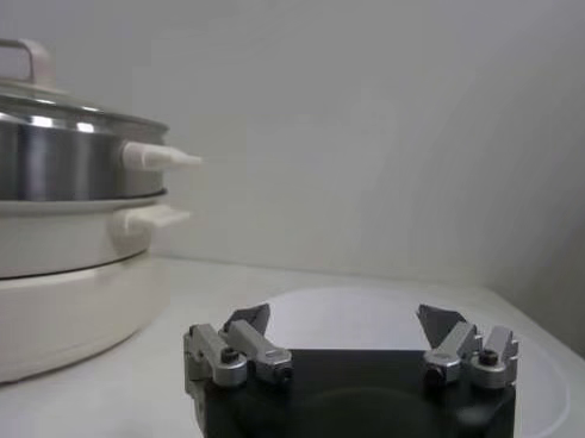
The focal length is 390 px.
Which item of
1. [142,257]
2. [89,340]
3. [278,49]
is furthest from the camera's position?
[278,49]

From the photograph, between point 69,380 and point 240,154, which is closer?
point 69,380

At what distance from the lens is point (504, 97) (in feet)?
2.11

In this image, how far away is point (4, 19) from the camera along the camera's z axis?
701 mm

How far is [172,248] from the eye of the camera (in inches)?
28.84

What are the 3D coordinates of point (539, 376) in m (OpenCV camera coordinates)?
(0.235, 0.150, 0.349)

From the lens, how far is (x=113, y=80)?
0.70 meters

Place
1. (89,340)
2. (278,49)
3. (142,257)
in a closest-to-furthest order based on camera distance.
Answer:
1. (89,340)
2. (142,257)
3. (278,49)

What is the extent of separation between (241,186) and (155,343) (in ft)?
1.15

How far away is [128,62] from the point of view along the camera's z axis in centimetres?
69.2

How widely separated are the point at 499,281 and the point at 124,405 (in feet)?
2.12

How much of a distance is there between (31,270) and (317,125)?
0.48m

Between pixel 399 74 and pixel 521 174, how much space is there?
11.07 inches

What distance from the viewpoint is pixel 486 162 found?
0.66 meters

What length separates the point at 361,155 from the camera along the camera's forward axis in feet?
2.23

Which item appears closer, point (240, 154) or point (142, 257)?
point (142, 257)

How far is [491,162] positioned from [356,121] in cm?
25.1

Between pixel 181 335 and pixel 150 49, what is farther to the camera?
pixel 150 49

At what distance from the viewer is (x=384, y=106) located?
0.66 m

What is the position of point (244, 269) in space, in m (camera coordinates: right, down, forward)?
(-0.082, 0.089, 0.699)

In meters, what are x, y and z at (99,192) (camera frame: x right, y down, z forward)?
(-0.161, -0.022, 0.341)

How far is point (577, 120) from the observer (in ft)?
2.10

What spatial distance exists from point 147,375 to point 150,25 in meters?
0.58
